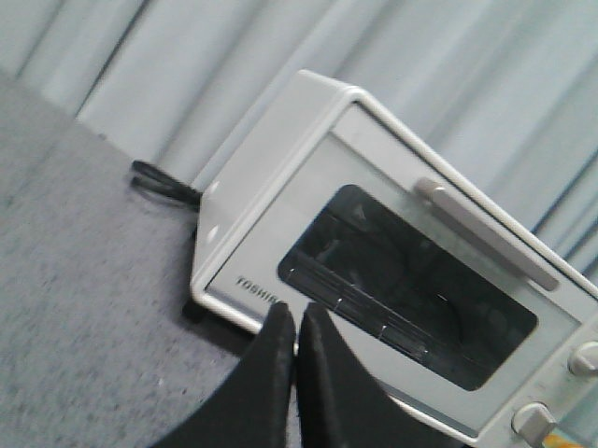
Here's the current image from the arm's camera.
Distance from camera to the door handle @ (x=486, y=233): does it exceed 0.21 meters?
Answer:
Yes
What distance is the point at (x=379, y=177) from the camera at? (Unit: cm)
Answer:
33.3 centimeters
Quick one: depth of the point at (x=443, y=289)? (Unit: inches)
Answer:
14.8 inches
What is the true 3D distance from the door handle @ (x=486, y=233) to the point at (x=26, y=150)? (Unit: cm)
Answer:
40.2 centimeters
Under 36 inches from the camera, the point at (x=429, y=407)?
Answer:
Yes
